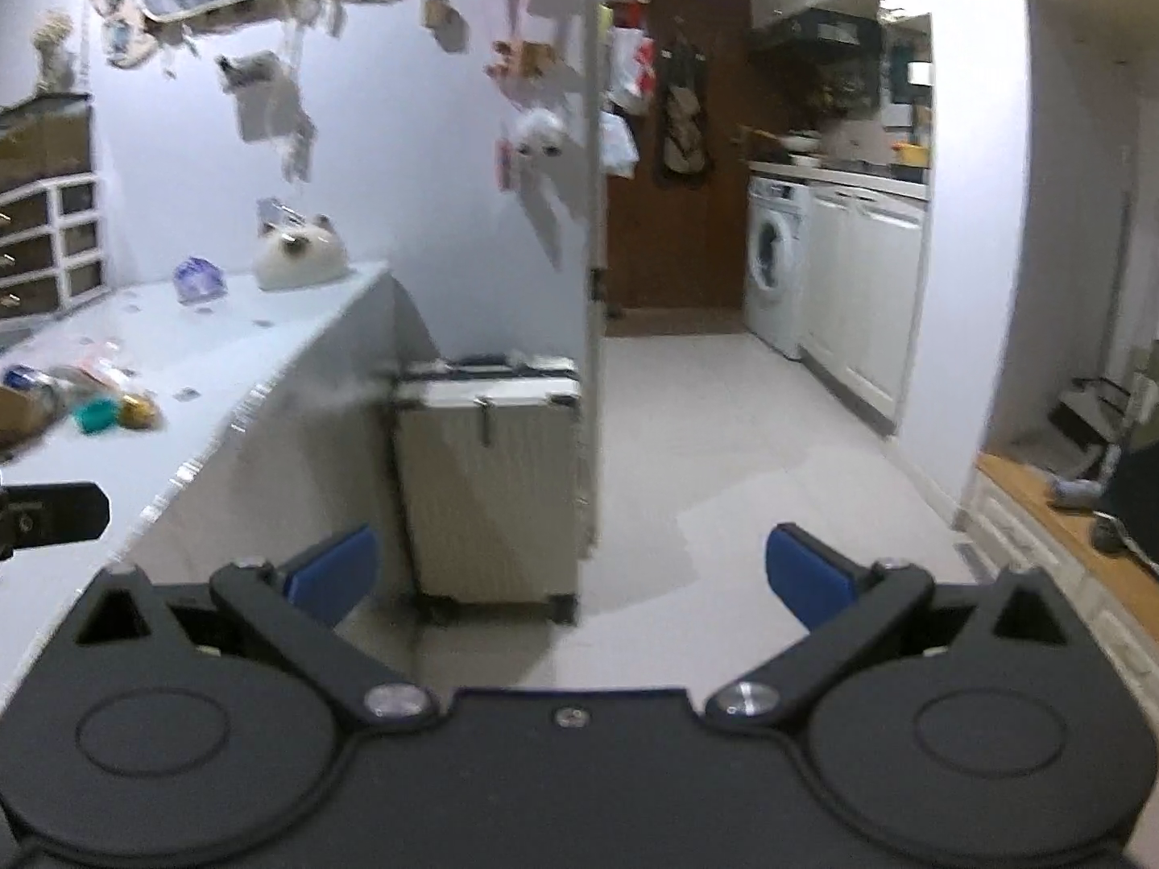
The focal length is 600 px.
[INFO] the suitcase width estimate: 33.8 cm
[INFO] measured depth of the suitcase: 107.2 cm
